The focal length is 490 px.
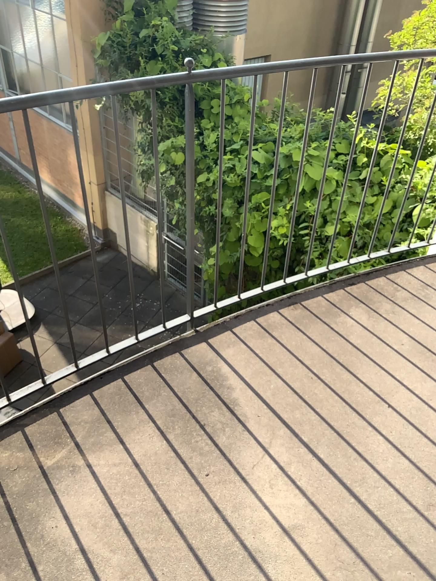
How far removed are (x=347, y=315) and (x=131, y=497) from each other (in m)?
1.23

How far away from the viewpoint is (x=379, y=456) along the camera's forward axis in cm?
164

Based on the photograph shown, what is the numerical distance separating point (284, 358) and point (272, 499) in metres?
0.61

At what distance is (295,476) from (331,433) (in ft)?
0.74

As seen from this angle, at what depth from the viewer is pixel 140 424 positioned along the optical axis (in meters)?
1.68

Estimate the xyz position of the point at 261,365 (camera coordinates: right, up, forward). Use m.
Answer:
(0.17, -0.31, 1.94)

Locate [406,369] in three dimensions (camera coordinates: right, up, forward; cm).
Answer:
(75, -33, 195)

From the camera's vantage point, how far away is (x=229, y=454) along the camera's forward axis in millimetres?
1613

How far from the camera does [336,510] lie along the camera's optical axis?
1481 millimetres

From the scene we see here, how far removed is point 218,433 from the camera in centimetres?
167

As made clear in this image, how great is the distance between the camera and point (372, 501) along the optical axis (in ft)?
4.95

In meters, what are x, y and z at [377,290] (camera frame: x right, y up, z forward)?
(0.76, -0.01, 2.34)

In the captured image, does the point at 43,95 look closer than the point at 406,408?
Yes

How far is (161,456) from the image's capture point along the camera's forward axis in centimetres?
159

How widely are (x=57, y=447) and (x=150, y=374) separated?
424 mm

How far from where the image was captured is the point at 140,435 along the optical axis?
1.65m

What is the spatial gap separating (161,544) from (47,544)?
31 centimetres

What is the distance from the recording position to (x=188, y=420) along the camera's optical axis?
5.62 ft

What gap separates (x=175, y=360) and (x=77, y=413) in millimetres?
421
